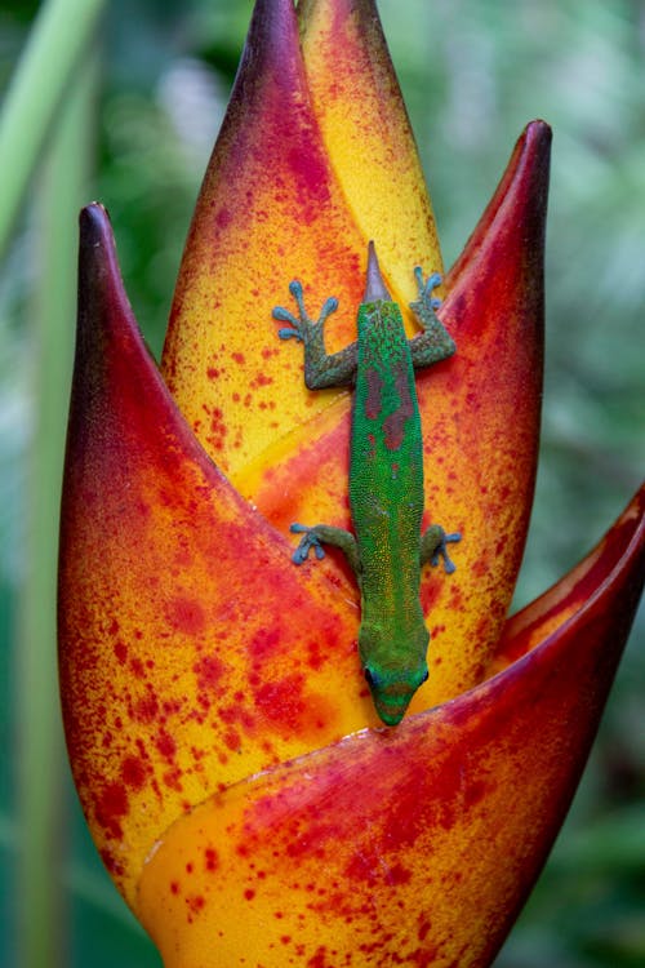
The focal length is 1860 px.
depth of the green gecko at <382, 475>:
22.7 cm.
